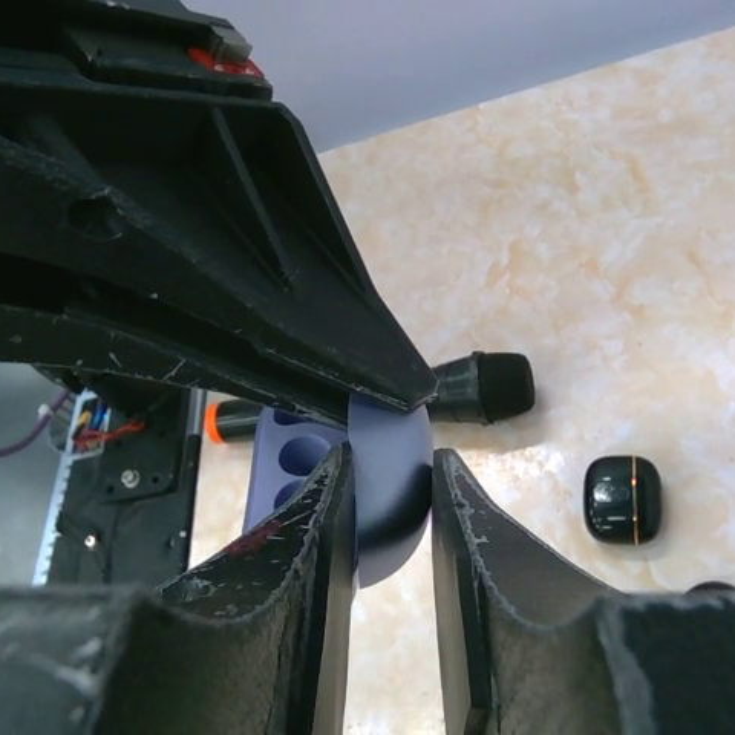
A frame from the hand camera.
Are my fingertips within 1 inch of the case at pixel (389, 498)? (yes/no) Yes.
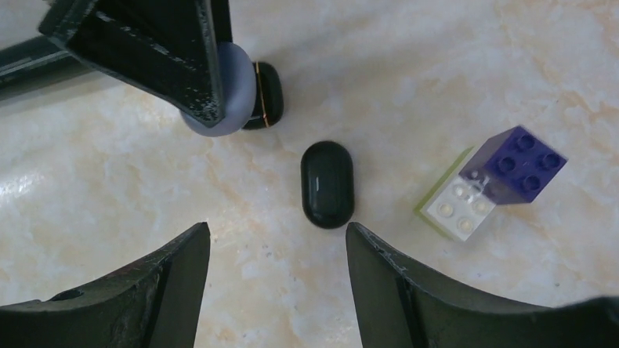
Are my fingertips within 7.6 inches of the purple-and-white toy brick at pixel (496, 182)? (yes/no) Yes.
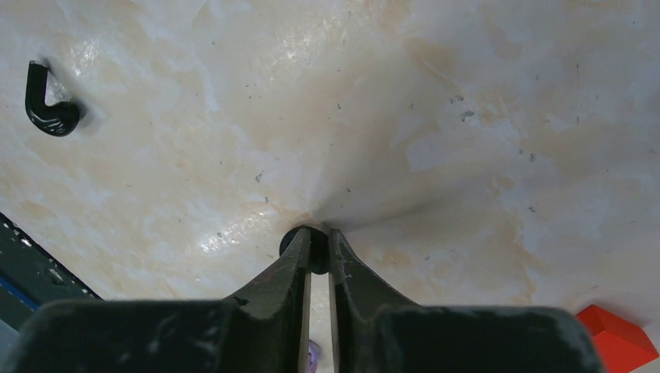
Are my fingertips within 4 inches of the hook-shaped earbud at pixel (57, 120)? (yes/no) No.
